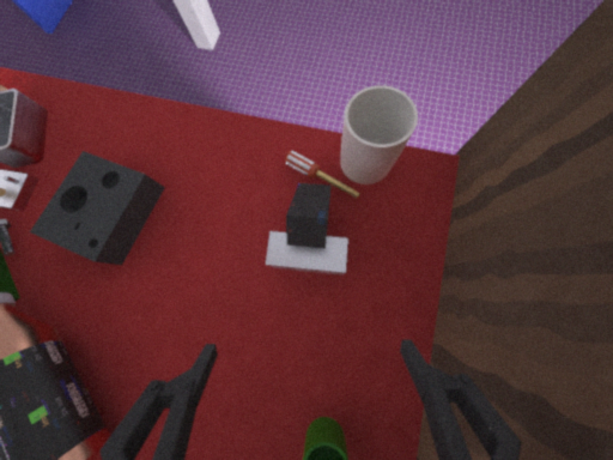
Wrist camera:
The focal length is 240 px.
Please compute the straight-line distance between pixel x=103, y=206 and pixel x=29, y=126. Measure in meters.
0.213
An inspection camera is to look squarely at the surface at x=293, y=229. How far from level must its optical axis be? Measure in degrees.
44
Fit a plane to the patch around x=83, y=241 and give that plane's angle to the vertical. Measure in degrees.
89
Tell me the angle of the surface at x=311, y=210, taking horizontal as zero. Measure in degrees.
44
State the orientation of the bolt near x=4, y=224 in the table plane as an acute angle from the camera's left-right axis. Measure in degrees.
57
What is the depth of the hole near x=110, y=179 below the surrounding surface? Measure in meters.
0.013
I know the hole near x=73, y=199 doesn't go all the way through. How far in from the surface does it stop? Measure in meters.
0.023
